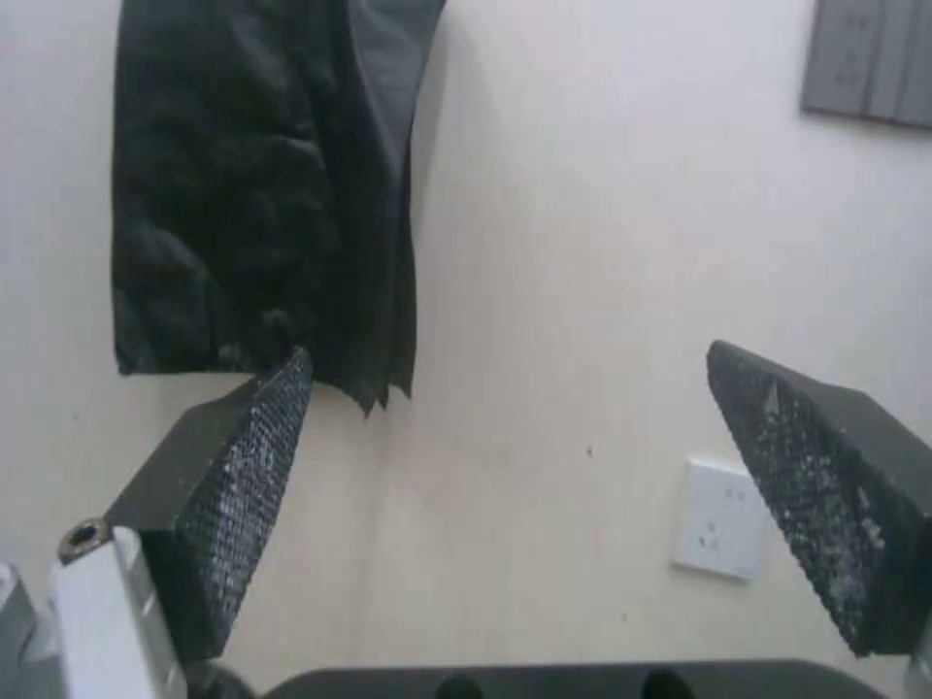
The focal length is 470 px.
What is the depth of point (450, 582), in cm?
53.9
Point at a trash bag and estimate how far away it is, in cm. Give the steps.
Position in the image: (263, 113)
Endpoints: (112, 181), (408, 206)
Size in pixels = √((408 − 112)² + (206 − 181)²) = 297 px
Physical size ≈ 25.2 cm
Depth = focal length × physical size ÷ size in pixels = 470 × 25.2 ÷ 297 = 39.9 cm
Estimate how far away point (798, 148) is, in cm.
45.0
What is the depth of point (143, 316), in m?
0.41
